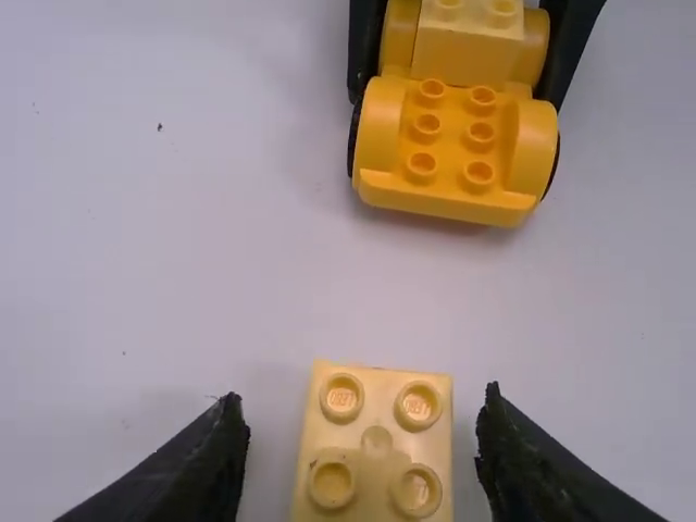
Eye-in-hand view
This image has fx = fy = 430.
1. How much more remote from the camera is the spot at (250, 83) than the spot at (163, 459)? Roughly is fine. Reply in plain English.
The spot at (250, 83) is farther from the camera than the spot at (163, 459) by 10cm.
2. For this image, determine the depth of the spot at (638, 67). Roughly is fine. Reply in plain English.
The spot at (638, 67) appears at a camera distance of 18cm.
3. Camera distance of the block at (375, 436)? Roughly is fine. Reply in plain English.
Along the camera's viewing axis, the block at (375, 436) is 9cm out.
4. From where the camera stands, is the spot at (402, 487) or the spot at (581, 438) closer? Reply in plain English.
In the comparison between the spot at (402, 487) and the spot at (581, 438), the closer to the camera is the spot at (402, 487).
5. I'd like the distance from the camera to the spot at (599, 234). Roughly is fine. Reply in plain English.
The camera sees the spot at (599, 234) at a depth of 14cm.
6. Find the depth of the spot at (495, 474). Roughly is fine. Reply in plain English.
The distance from the camera to the spot at (495, 474) comes out to 8cm.
